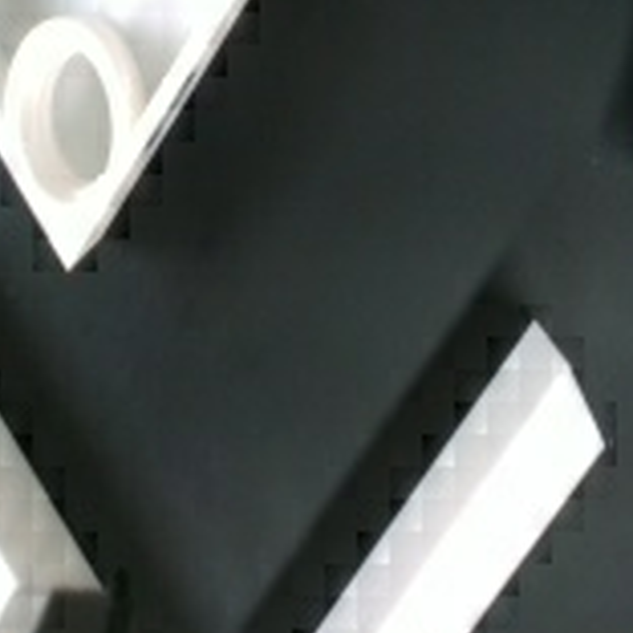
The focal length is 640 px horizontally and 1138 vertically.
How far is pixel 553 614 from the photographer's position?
0.24m

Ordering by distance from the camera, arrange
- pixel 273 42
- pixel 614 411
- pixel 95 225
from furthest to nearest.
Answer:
pixel 614 411 → pixel 273 42 → pixel 95 225

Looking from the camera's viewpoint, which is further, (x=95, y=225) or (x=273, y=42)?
(x=273, y=42)

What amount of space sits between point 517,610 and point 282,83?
14.1 cm

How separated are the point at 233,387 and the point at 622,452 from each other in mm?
144

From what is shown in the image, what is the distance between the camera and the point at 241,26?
8.24 inches

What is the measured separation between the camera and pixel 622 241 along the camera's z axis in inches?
8.70

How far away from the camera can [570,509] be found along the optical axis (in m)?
0.23

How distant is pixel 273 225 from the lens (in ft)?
0.72

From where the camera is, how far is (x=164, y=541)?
234 millimetres

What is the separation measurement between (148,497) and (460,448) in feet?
0.36

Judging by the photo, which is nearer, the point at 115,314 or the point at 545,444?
the point at 545,444

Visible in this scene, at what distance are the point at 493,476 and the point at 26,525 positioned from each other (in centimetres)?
15.0

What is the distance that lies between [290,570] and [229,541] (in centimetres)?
2.3

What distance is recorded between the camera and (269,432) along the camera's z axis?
229 mm

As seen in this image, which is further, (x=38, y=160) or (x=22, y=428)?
(x=22, y=428)

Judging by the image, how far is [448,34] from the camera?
0.689 feet

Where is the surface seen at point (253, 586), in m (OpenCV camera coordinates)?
(-0.023, 0.055, 0.237)

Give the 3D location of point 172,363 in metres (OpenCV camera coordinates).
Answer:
(-0.049, 0.009, 0.225)

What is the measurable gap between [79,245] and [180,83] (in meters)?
0.04

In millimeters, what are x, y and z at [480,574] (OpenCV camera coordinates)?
(53, 47, 205)

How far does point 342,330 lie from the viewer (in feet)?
0.74

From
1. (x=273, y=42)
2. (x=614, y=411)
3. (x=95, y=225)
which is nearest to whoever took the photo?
(x=95, y=225)
